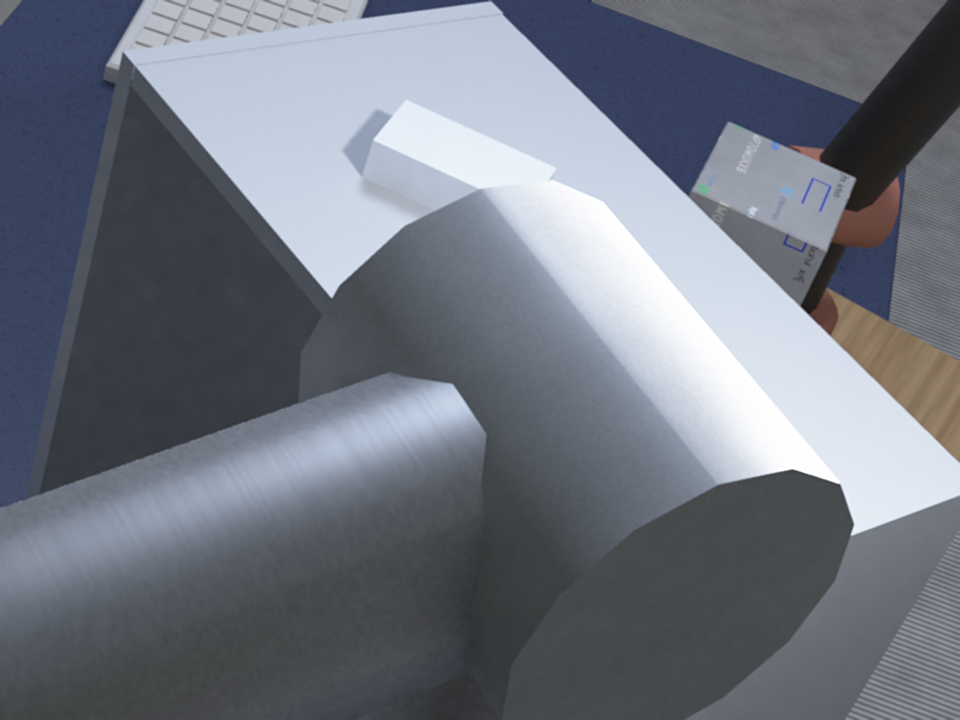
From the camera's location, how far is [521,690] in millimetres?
351

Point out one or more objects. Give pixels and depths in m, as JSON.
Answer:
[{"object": "block", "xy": [443, 159], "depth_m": 0.839}]

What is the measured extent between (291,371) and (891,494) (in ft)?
1.190

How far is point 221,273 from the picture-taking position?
0.978 metres

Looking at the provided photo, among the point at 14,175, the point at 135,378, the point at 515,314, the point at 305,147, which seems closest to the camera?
the point at 515,314

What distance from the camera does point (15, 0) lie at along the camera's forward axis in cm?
276.6

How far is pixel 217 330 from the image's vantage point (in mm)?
1003

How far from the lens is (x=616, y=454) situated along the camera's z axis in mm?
343

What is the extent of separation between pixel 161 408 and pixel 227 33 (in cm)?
41.0

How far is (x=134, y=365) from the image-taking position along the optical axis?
3.231 ft

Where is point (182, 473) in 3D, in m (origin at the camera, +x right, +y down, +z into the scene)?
(-0.047, 0.018, 0.344)

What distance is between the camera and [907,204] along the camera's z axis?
329.6 centimetres

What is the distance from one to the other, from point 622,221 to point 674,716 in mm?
504

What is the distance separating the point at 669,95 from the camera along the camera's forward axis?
4.891ft

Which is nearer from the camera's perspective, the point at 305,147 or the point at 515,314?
the point at 515,314

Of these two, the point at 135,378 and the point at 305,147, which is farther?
the point at 135,378

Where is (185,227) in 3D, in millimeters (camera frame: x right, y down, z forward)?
(-127, -57, 942)

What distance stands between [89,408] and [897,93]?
45.5 centimetres
